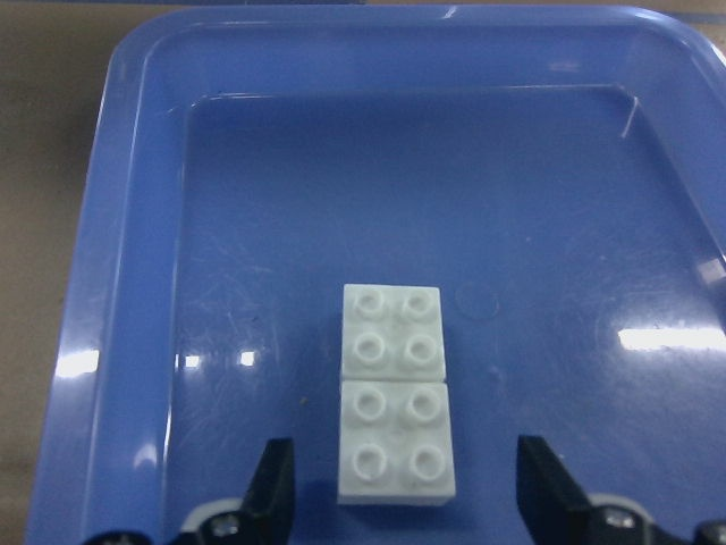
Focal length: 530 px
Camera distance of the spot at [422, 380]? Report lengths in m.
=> 0.161 metres.
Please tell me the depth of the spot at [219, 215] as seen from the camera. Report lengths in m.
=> 0.209 metres.
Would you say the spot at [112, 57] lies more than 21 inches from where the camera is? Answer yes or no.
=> No.
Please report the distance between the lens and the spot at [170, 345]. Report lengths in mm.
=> 180 millimetres.
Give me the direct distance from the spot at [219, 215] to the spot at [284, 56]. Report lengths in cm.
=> 8.2 centimetres.
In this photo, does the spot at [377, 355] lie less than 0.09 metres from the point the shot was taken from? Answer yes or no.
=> No.
